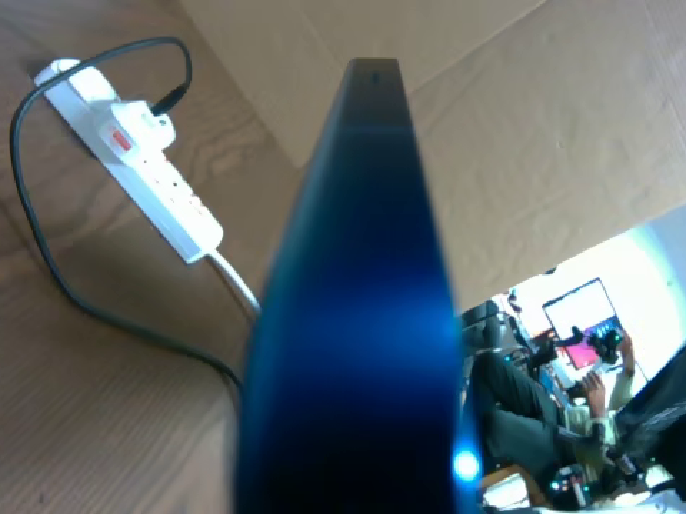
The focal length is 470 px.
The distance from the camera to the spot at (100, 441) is 30.2 cm.
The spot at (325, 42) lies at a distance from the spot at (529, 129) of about 36.6 cm.
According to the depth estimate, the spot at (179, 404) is 37.1 cm from the camera.
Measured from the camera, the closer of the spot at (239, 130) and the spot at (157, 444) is the spot at (157, 444).
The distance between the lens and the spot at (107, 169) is 43.4 cm.
